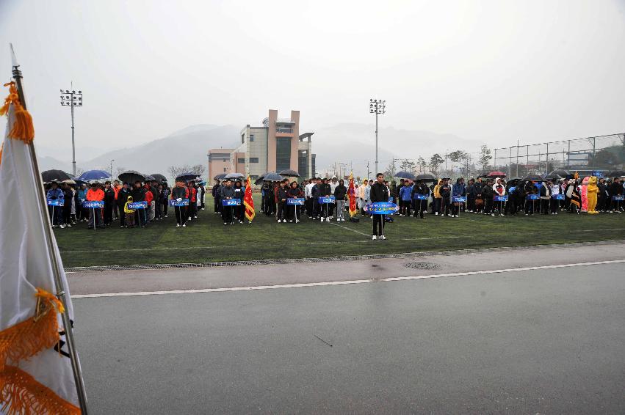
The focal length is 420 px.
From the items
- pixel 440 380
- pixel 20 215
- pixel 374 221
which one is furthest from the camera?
pixel 374 221

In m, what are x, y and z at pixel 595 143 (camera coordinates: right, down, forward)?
(24.56, -5.58, 36.28)

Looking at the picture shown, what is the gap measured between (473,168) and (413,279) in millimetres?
45641

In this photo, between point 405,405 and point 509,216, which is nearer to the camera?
point 405,405

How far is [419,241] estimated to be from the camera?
13617 mm

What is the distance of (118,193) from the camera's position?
18.0 metres

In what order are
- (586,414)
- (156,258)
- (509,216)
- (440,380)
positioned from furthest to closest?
(509,216), (156,258), (440,380), (586,414)

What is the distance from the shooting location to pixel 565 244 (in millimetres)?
12711

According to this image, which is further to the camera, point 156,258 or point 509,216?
point 509,216

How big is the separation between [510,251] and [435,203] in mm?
12172

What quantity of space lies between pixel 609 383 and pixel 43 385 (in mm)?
4872

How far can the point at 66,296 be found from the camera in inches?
120

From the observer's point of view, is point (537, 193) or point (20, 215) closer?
point (20, 215)

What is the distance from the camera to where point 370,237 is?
14648 millimetres

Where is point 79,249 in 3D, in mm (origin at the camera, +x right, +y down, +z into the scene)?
(-6898, 1251, 12375)

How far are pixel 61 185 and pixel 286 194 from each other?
981cm

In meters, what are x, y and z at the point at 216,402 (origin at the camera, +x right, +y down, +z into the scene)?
(-0.86, 1.74, 3.72)

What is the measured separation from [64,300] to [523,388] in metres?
4.04

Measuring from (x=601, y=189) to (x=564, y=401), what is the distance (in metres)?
26.5

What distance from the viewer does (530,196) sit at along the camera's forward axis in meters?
23.8

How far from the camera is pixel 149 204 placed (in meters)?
20.1

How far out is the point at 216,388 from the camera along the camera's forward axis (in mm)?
3955

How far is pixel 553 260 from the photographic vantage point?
10.2m
